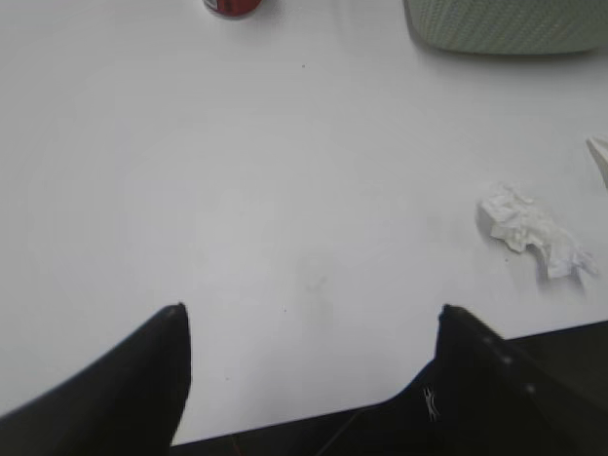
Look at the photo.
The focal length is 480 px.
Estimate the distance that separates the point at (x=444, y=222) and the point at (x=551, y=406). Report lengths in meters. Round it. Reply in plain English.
Straight-line distance, the point at (x=444, y=222) to the point at (x=551, y=406): 0.31 m.

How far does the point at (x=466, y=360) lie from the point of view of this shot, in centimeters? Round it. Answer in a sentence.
The point at (x=466, y=360) sits 10 cm from the camera.

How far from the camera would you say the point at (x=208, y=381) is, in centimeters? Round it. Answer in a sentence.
In this image, the depth of the point at (x=208, y=381) is roughly 34 cm.

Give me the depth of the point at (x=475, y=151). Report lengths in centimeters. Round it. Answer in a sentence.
Along the camera's viewing axis, the point at (x=475, y=151) is 39 cm out.

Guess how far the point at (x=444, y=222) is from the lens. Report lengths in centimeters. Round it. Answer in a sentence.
The point at (x=444, y=222) sits 38 cm from the camera.

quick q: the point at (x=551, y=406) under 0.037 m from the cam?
no

